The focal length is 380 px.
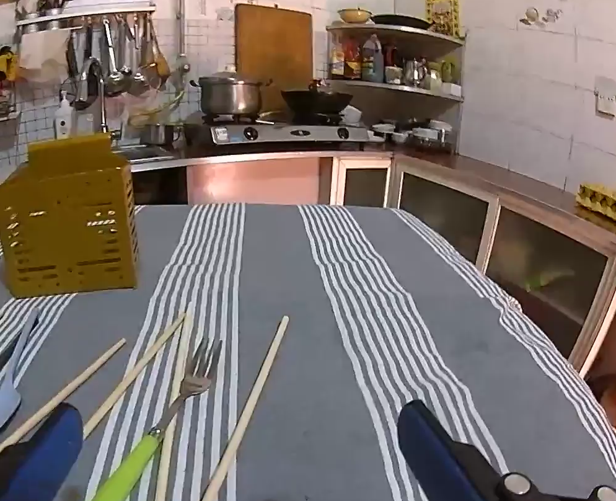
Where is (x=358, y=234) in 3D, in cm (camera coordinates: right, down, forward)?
(7.5, -2.5, 56.7)

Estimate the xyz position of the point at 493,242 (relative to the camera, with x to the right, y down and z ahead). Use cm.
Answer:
(69.9, -4.4, 131.4)

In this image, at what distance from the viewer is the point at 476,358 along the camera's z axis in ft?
1.001

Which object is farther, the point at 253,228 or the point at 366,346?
the point at 253,228

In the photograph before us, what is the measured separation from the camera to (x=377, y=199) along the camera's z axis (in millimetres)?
1681

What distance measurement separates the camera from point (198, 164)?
116.6cm

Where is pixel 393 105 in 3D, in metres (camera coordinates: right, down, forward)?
(0.546, -0.880, 2.183)

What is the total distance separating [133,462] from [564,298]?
136.2cm

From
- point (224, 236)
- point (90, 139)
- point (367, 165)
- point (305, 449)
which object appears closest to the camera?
point (305, 449)

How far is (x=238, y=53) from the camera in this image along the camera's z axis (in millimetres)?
1642

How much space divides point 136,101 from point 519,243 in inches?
63.94

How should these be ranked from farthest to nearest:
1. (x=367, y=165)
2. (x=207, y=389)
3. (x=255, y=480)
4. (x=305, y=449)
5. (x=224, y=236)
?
(x=367, y=165), (x=224, y=236), (x=207, y=389), (x=305, y=449), (x=255, y=480)

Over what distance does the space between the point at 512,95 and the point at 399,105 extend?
2.432 feet

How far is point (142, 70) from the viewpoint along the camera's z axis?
1.389 metres

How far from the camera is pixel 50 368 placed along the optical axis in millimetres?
243

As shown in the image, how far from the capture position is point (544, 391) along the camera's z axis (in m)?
0.264

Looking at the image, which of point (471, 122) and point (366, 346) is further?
point (471, 122)

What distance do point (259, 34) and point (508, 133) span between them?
1301 mm

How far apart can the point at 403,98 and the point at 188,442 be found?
2263 mm

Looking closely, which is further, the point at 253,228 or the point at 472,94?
the point at 472,94

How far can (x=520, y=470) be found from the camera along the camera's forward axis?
193 millimetres

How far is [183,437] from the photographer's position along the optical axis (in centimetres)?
20.9

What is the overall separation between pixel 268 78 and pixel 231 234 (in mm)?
1482
